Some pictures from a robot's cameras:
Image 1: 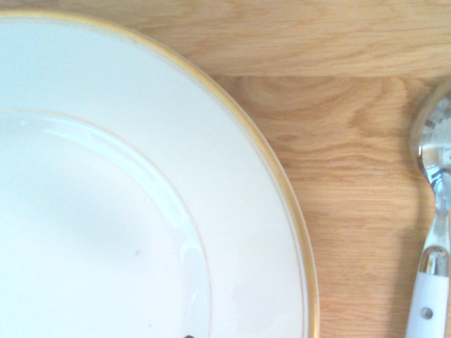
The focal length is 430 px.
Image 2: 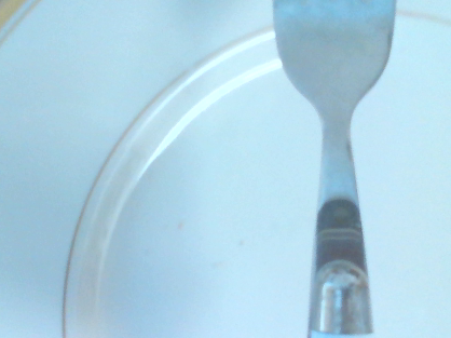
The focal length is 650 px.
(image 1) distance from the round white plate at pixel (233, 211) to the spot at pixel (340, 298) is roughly 6.4 cm
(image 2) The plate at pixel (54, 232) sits 17.1 cm from the camera.
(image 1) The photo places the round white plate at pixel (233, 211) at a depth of 17.9 cm.
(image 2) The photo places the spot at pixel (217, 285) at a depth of 18.2 cm.
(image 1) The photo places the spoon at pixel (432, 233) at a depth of 18.7 cm.
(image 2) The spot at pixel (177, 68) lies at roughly 17.8 cm from the camera.
